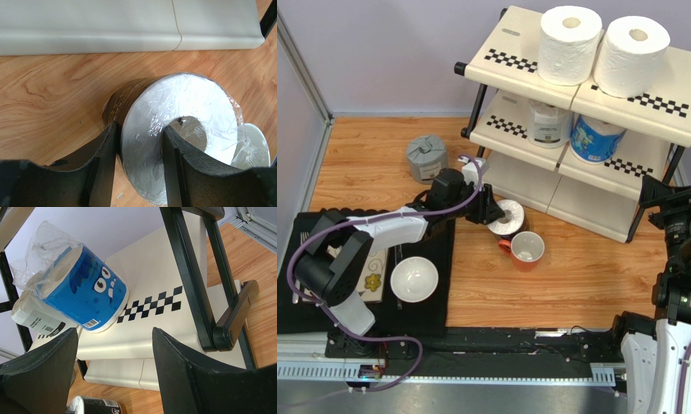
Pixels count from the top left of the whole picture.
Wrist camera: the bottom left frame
<question>With respect to the gripper, is the blue roll at [84, 293] located on the left or on the right? Tell me briefly.</question>
<answer>Left, that's it.</answer>
<question>Given the gripper's current pointing direction, how far ahead of the fingertips is the blue roll at [84, 293]? Tell me briefly.</question>
<answer>About 10.2 cm along the axis.</answer>
